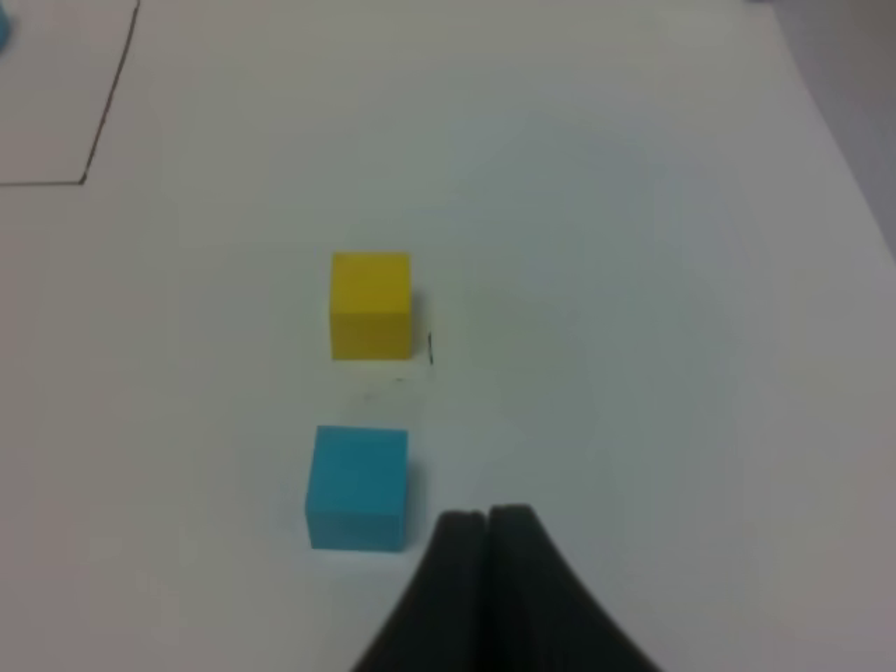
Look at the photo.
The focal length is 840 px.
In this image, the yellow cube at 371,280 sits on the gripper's left.
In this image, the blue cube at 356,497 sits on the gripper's left.
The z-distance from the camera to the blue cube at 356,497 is 35 centimeters.
